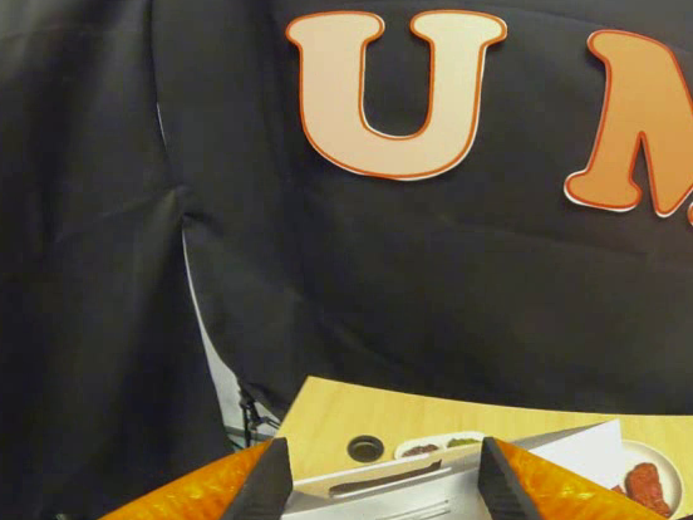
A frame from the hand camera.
Prompt: I'm trying to tell which is farther from the camera, the spot at (485, 10) or the spot at (381, 124).
Response: the spot at (381, 124)

Prompt: How far does the camera sit from the spot at (664, 135)? Roughly is fine.
Response: 41 centimetres

Prompt: depth from camera for the spot at (477, 476)
Roughly is fine.
Response: 13 centimetres

Prompt: Please estimate how far the spot at (664, 135) lies from the spot at (456, 29). Roughly is fine.
Response: 34 centimetres

